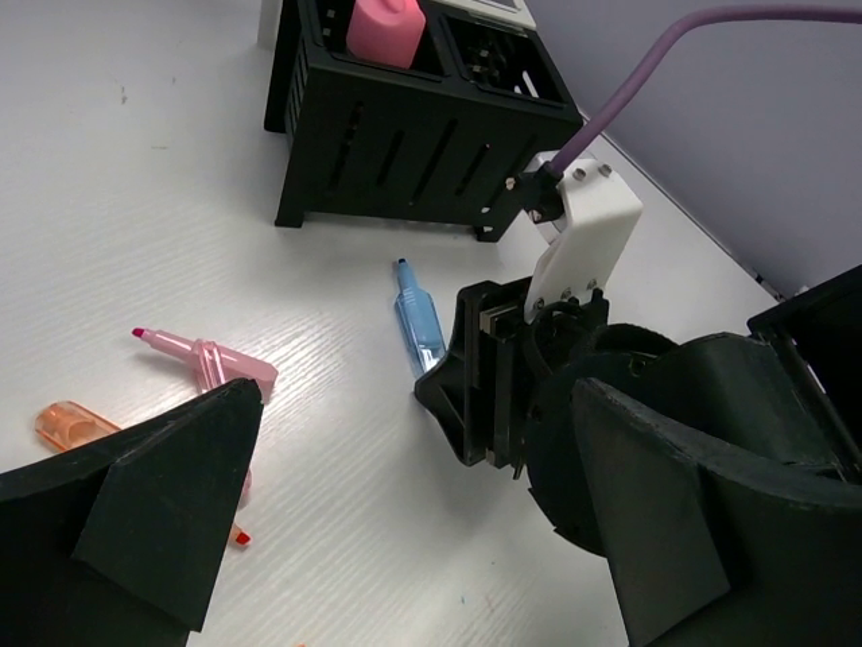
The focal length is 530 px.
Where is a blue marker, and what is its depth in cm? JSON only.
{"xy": [414, 306], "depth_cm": 37.0}
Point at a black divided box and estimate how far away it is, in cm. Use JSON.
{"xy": [423, 142], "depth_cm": 33.8}
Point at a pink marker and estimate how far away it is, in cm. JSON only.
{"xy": [237, 364], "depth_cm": 29.3}
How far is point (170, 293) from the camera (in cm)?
31.9
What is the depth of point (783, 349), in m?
0.191
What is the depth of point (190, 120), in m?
0.395
